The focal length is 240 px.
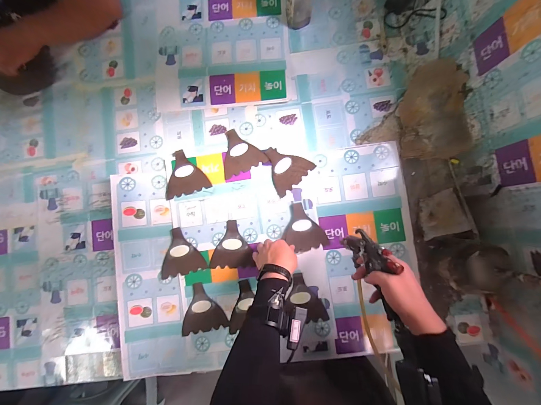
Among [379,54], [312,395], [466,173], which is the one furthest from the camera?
[379,54]

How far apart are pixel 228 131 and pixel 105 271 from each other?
508 mm

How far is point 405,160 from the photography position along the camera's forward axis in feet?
1.977

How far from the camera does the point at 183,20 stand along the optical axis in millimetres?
671

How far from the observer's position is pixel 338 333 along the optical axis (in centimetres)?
58.5

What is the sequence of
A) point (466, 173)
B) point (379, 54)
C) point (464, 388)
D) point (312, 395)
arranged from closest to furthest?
1. point (464, 388)
2. point (312, 395)
3. point (466, 173)
4. point (379, 54)

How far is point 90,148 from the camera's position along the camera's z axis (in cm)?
67.0

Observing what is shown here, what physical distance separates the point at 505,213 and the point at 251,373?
23.36 inches

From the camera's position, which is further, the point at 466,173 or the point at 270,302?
the point at 466,173

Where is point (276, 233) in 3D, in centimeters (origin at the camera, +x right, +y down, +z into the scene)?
(1.5, 8.1, 61.6)

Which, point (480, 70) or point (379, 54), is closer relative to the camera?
point (480, 70)

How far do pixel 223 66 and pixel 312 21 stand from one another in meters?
0.274

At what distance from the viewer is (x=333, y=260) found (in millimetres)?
604

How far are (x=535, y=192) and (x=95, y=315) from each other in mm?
1044

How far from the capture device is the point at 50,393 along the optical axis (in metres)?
1.303

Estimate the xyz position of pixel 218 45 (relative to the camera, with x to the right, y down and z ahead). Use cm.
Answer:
(-14.3, -43.3, 65.4)

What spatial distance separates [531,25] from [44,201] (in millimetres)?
1161

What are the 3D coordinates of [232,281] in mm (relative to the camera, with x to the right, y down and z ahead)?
(-100, 206, 616)

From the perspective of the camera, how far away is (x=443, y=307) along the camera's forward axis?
1.872ft

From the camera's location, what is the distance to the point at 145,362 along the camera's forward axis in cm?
60.5

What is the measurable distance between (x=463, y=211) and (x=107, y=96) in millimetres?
992

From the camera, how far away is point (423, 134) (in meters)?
0.587

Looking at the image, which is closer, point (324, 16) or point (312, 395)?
point (312, 395)
